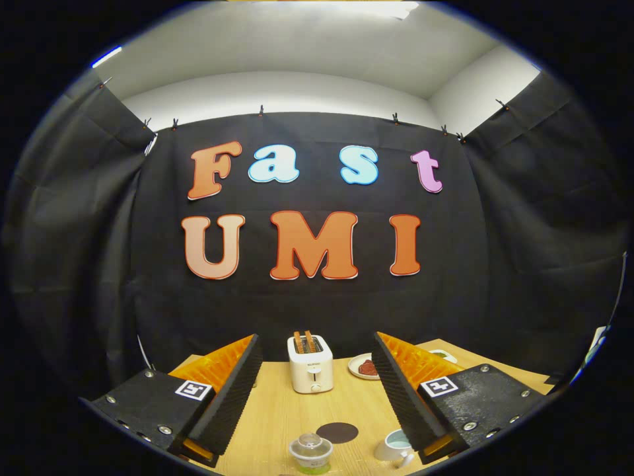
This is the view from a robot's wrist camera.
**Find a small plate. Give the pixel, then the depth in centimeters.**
(354, 365), 60.4 cm

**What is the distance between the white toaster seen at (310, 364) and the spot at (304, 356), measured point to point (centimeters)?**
About 2.9 cm.

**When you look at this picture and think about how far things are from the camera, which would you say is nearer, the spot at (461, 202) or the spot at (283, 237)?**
The spot at (283, 237).

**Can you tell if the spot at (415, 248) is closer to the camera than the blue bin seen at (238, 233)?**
No blue bin in view, so I can't say.

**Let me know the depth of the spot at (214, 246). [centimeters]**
About 78.3 cm.

